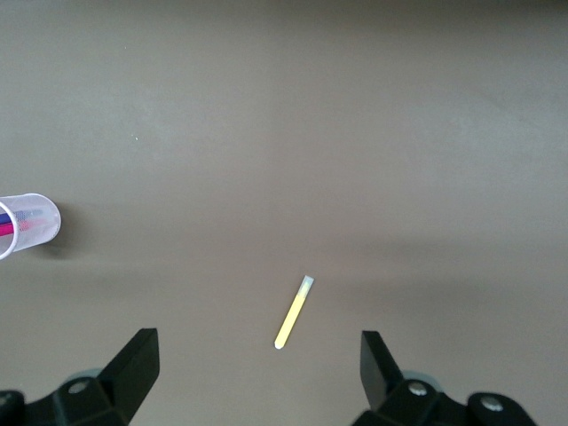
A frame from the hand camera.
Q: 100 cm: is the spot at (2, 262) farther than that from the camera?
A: No
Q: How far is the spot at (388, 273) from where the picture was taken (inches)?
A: 21.9 in, roughly.
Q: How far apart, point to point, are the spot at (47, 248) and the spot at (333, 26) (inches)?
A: roughly 22.6 in
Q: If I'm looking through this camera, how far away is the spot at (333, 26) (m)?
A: Roughly 0.514 m.
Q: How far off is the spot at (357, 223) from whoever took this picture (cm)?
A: 54.8 cm, roughly.
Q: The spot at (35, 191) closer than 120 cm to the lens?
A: Yes
